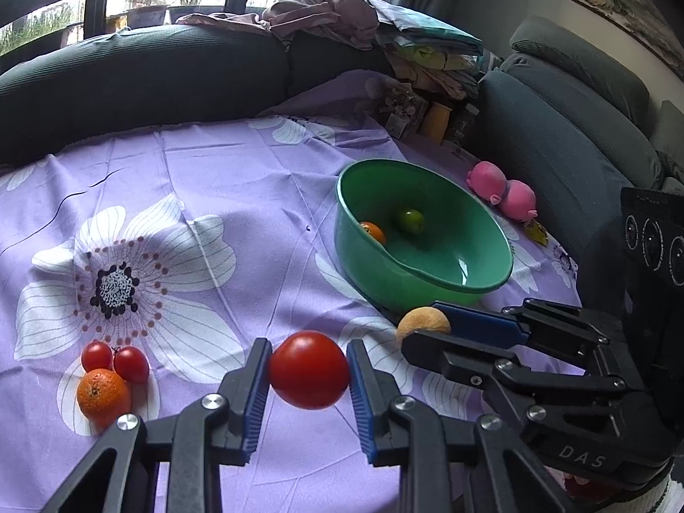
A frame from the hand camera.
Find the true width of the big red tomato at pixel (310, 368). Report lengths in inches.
About 1.2 inches across.
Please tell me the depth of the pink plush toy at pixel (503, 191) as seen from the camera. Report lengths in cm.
The camera is 51.3 centimetres from the pink plush toy at pixel (503, 191).
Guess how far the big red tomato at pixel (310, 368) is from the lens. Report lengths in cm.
Approximately 10.0 centimetres.
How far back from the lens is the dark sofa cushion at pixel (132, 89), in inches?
Close to 15.2 inches.
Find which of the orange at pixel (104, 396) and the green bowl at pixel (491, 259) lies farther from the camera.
That's the green bowl.
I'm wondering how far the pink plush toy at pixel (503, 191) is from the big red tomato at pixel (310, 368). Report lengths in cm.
Roughly 62.4 centimetres in a straight line.
